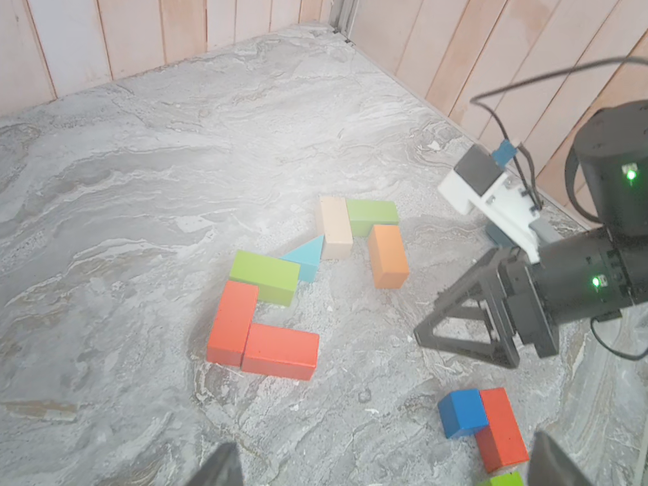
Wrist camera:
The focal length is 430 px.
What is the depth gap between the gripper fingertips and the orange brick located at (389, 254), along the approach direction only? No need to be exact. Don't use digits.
thirteen inches
